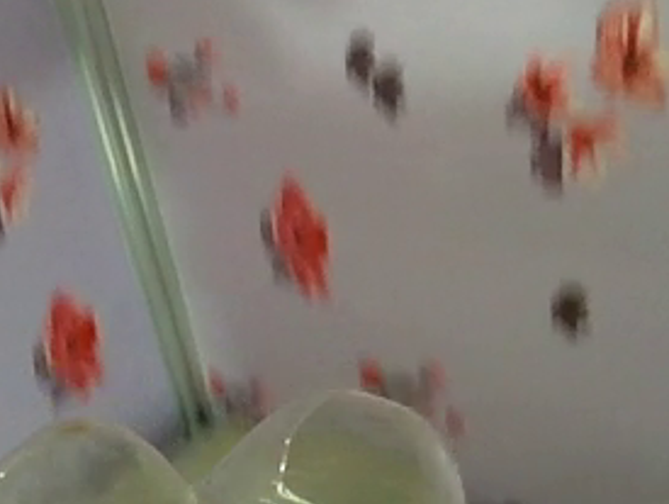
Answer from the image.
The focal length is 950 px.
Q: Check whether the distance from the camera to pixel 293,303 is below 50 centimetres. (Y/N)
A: N.
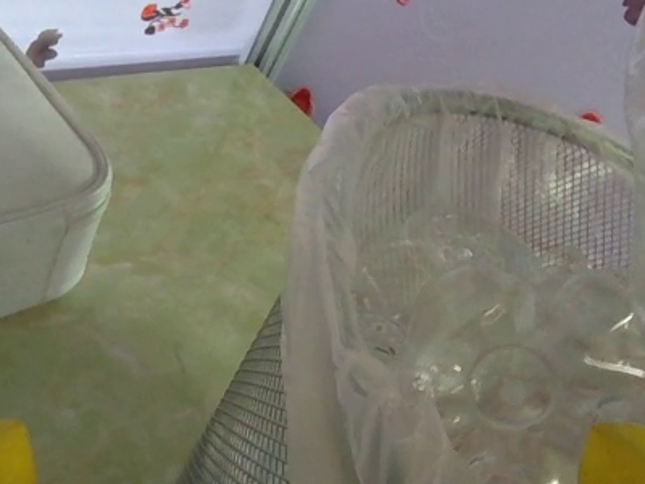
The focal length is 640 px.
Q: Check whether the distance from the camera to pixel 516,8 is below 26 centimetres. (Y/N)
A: N.
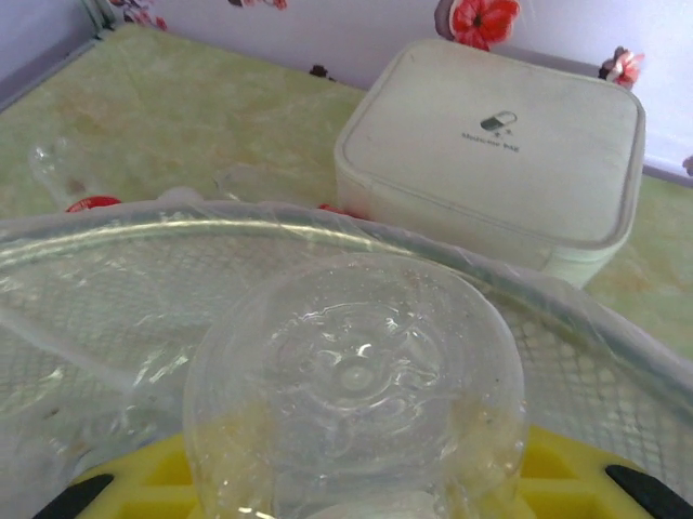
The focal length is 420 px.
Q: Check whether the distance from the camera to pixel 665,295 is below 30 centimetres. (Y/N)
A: N.
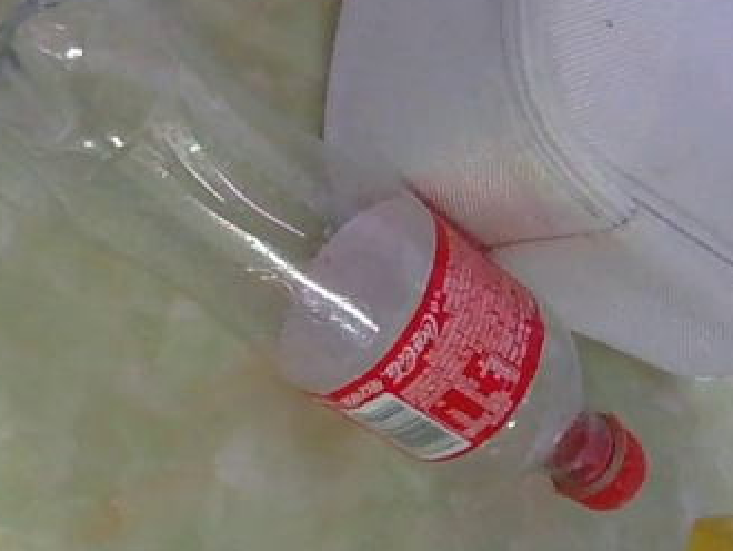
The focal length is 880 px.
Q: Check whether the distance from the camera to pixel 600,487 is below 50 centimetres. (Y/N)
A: Y.
